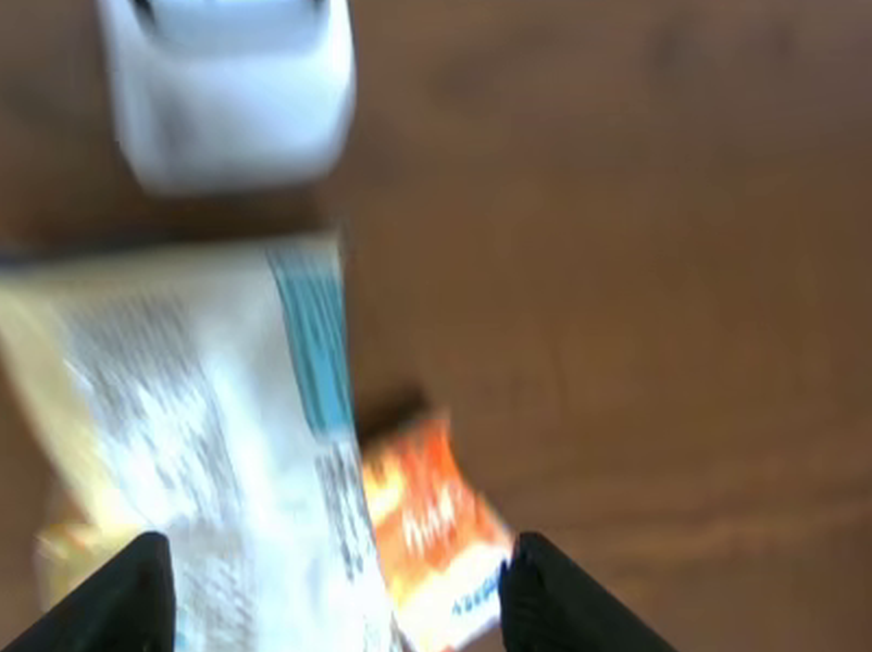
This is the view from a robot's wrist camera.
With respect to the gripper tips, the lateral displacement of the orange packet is 38mm right.
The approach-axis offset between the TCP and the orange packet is 118mm.
